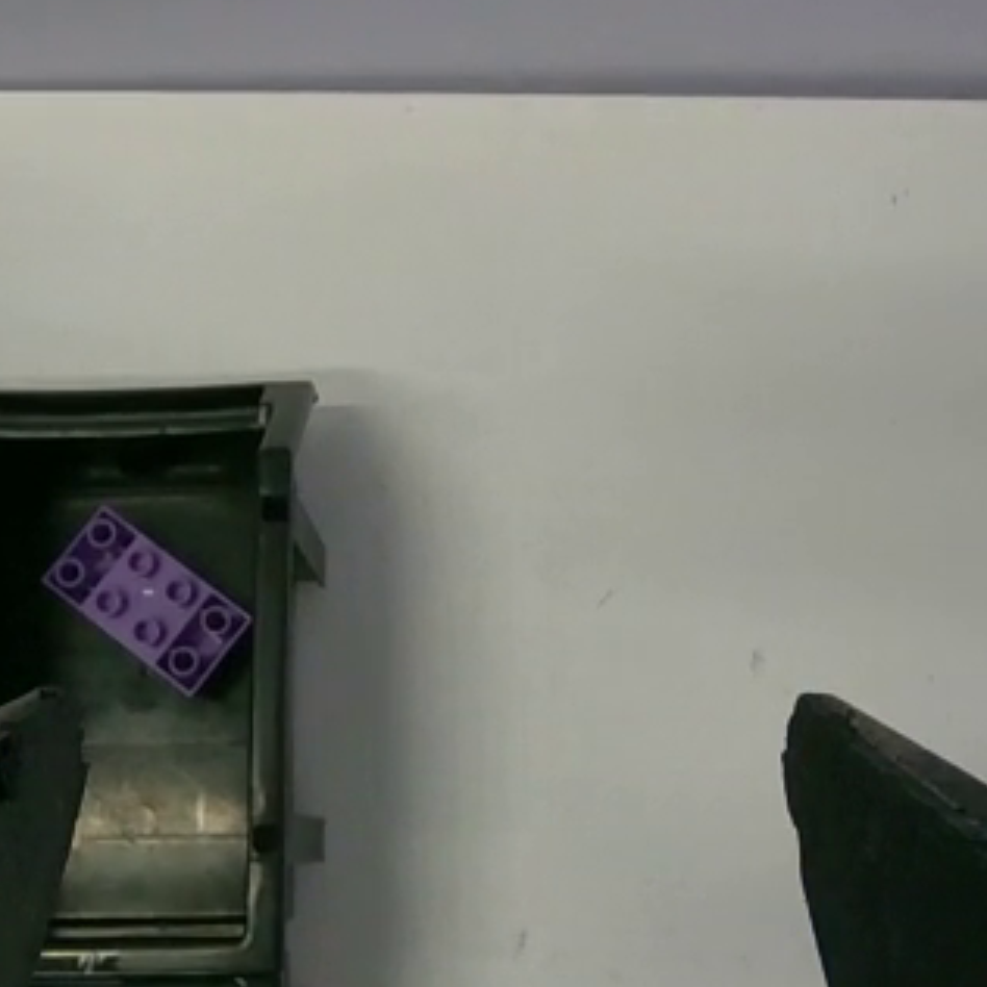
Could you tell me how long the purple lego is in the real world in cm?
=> 6.3
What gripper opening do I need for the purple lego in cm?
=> 3.1
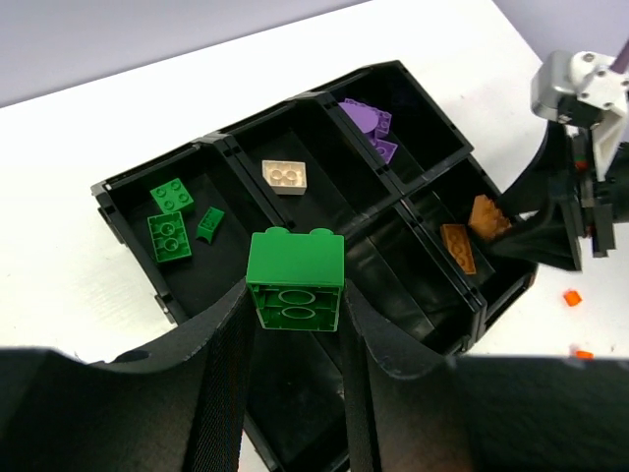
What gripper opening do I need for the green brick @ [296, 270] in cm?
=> 3.2
